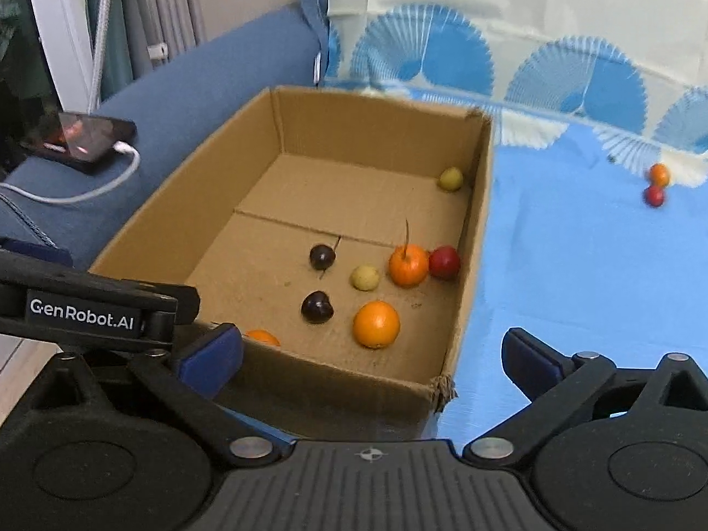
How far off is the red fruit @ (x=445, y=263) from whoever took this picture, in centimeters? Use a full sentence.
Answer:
Along the camera's viewing axis, the red fruit @ (x=445, y=263) is 38.3 cm out.
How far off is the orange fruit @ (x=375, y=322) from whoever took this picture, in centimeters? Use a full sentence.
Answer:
Along the camera's viewing axis, the orange fruit @ (x=375, y=322) is 31.9 cm out.
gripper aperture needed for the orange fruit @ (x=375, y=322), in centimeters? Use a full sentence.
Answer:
A gripper closing on the orange fruit @ (x=375, y=322) needs an opening of about 3.8 cm.
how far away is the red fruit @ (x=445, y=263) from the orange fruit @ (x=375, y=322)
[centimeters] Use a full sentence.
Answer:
Between the orange fruit @ (x=375, y=322) and the red fruit @ (x=445, y=263), the distance is 10.1 cm.
